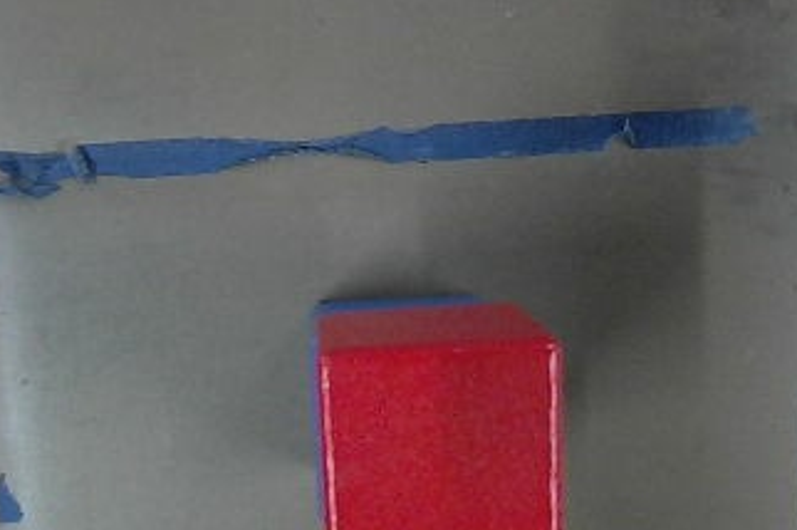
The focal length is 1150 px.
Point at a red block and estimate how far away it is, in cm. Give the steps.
Position in the image: (439, 447)
Edges: (320, 438), (563, 438)
Size in pixels = 563 − 320 = 243 px
True size ≈ 5.4 cm
Distance from the camera = focal length × true size ÷ size in pixels = 1150 × 5.4 ÷ 243 = 25.6 cm
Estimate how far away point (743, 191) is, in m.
0.34
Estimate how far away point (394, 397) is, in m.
0.25
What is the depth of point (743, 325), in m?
0.34
